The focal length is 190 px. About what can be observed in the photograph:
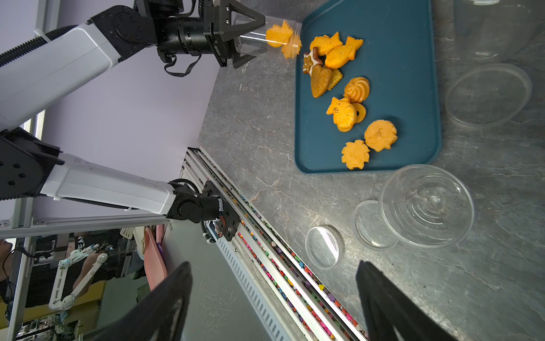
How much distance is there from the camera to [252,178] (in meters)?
0.479

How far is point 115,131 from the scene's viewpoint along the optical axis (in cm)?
57.8

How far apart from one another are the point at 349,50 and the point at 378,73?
0.202 ft

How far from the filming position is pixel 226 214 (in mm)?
519

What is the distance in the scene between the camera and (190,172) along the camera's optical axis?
71.3 centimetres

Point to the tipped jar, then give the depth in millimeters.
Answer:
[252, 40], 330 millimeters

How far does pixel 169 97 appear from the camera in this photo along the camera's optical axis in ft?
2.039

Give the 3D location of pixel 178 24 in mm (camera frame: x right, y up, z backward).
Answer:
(-162, 221, -321)

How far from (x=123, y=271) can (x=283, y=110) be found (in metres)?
1.376

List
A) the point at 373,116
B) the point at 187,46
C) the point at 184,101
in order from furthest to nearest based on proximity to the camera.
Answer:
the point at 184,101 → the point at 187,46 → the point at 373,116

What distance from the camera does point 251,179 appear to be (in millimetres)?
481

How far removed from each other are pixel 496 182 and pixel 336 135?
0.638 ft

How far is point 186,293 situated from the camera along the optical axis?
0.094 meters

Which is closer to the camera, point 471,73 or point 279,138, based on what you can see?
point 471,73

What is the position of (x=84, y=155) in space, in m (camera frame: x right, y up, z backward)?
(-0.554, 0.026, -0.556)

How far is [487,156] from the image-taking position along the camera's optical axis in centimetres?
21.3

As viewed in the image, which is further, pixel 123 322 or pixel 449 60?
pixel 449 60

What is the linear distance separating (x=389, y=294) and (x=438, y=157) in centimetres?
24.3
